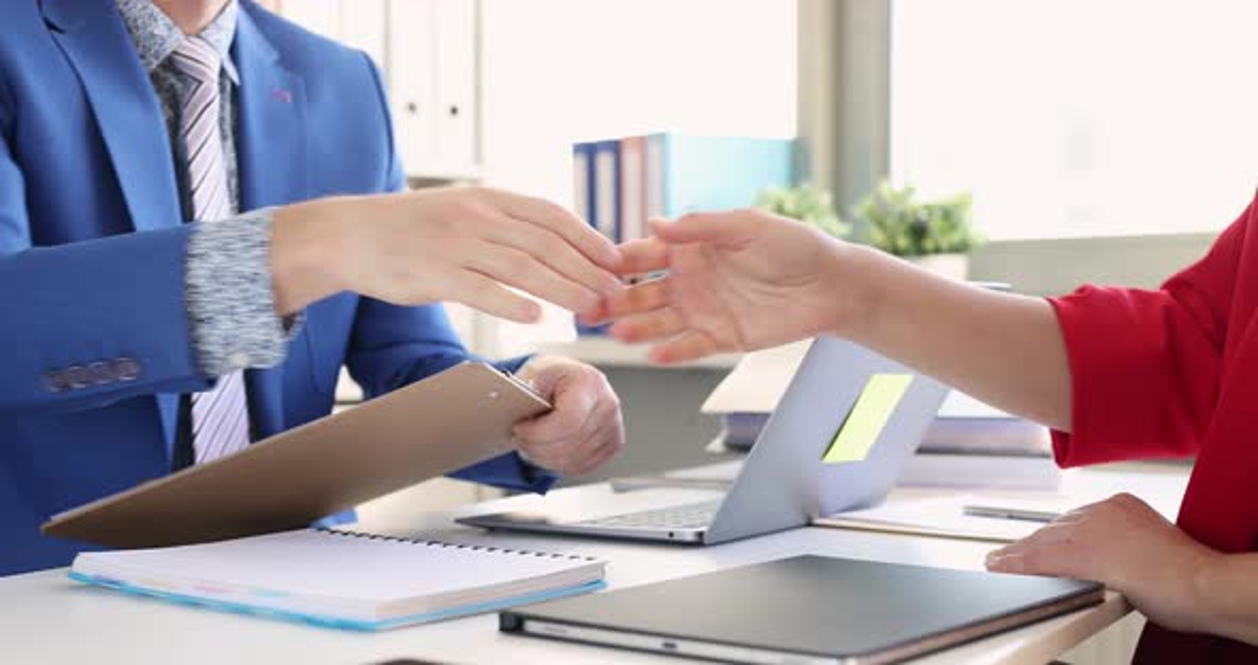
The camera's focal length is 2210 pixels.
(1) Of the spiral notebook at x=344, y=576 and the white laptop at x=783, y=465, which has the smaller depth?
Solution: the spiral notebook
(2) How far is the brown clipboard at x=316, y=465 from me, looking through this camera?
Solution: about 1.28 meters
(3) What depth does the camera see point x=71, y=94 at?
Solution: about 1.48 meters
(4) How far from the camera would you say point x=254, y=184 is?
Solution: about 1.60 meters
